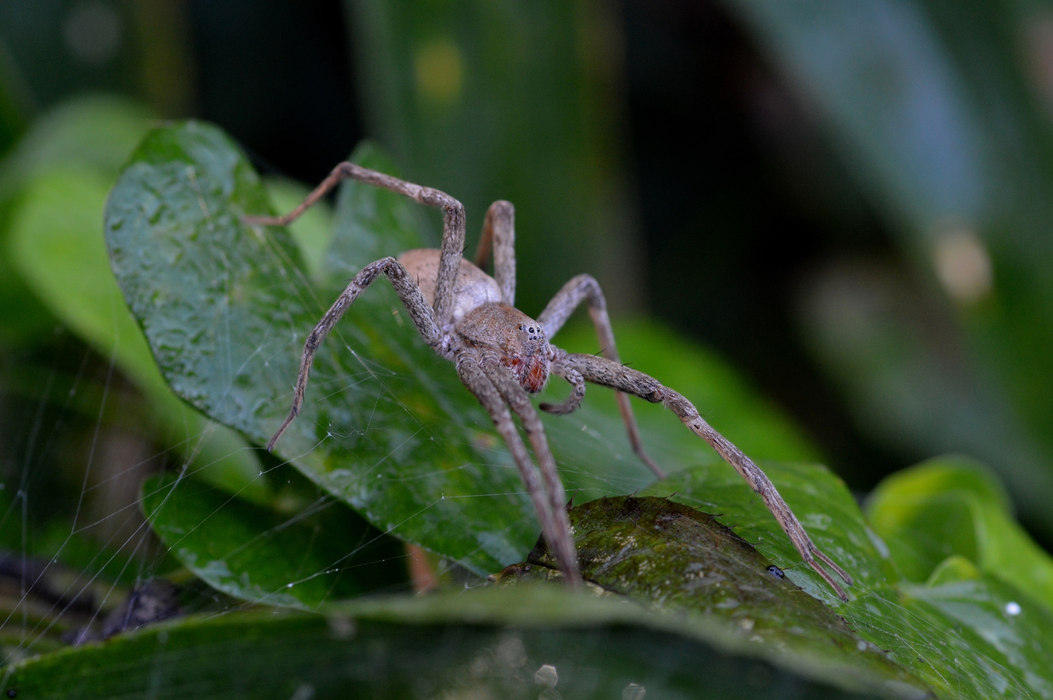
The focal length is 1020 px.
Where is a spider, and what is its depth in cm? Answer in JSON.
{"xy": [519, 352], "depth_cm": 8.3}
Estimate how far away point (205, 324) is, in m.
0.065
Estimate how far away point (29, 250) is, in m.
0.083
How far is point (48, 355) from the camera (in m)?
0.091
